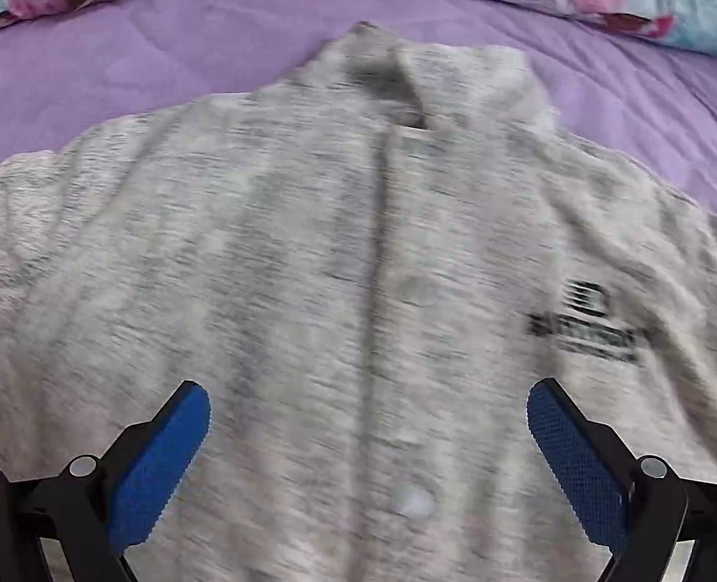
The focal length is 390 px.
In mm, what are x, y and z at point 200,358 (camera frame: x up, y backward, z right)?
(-34, -183, -78)

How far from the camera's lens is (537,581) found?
5.08 inches

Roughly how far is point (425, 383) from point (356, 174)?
146mm

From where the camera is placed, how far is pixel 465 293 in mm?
208

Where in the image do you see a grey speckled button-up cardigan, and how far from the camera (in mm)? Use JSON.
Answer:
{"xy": [364, 296], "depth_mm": 200}

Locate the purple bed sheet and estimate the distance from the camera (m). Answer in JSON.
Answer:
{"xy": [185, 34], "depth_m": 0.386}

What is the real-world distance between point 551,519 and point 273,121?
306 millimetres

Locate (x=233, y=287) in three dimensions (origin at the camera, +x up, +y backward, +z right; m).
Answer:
(0.001, -0.203, -0.067)

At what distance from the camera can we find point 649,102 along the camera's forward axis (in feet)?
1.17

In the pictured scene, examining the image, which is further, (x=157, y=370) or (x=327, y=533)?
(x=157, y=370)

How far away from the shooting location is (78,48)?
38.8cm

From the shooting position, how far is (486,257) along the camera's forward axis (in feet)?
0.73

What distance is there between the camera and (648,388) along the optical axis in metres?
0.18

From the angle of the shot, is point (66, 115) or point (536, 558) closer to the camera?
point (536, 558)

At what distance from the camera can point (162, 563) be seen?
13.3 centimetres

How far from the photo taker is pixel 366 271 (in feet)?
0.68

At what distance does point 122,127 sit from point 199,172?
0.12m

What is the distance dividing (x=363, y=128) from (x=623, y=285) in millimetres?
214

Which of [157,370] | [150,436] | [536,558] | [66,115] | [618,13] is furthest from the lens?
[618,13]
